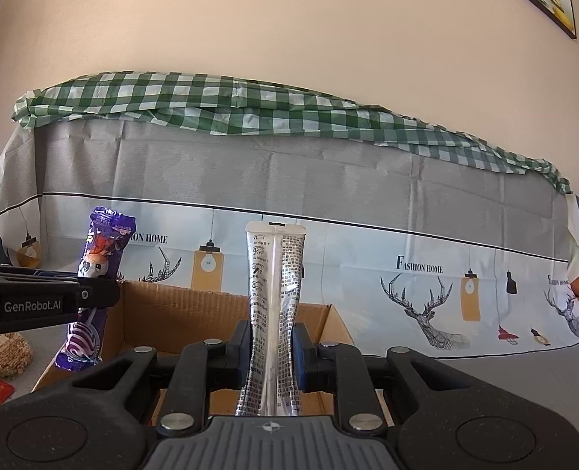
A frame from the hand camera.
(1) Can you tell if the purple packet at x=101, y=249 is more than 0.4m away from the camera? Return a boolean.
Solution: False
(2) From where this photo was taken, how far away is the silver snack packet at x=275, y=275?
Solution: 0.119m
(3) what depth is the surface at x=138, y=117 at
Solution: 0.563m
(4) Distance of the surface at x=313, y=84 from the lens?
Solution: 0.722m
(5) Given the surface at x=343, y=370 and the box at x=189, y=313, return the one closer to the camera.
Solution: The surface at x=343, y=370
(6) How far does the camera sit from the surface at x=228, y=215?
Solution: 0.629m
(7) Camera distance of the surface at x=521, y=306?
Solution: 0.702m
